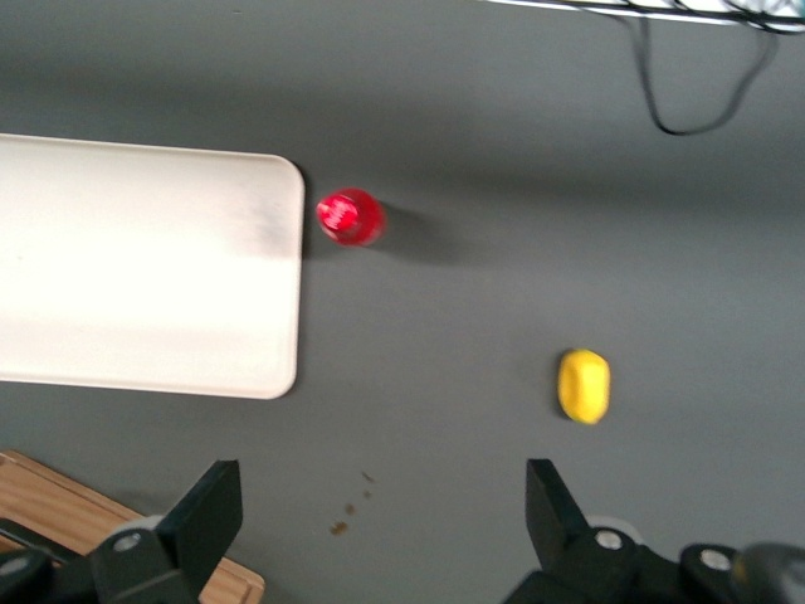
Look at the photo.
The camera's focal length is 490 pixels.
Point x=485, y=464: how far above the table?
It's 0 mm up.
